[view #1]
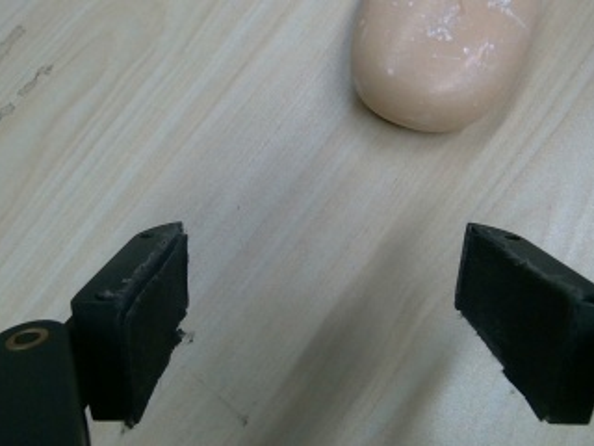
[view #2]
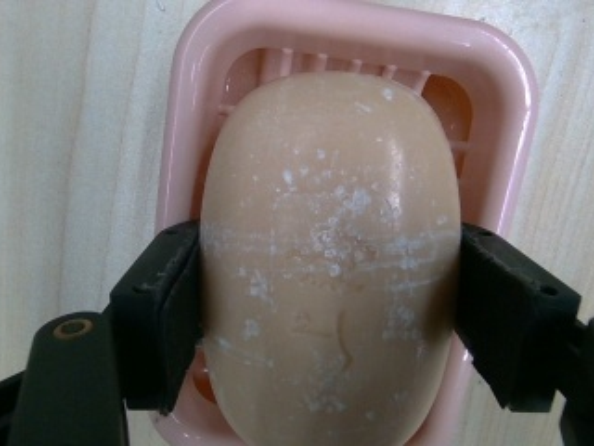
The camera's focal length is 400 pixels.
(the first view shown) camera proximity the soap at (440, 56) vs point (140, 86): The soap at (440, 56)
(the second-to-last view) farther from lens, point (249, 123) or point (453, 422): Point (249, 123)
